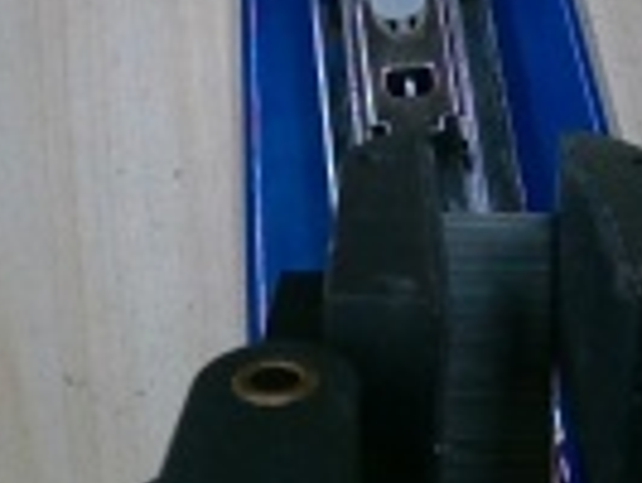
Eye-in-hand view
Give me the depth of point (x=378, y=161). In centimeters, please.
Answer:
Approx. 9.6 centimeters
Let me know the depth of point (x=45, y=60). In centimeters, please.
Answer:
Approx. 17.7 centimeters
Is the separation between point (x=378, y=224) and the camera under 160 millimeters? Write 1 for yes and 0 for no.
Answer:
1
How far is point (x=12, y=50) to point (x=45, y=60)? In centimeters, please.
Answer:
Approx. 0.7 centimeters
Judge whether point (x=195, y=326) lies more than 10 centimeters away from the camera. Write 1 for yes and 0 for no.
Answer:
1
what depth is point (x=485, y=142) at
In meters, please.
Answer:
Approx. 0.139 meters
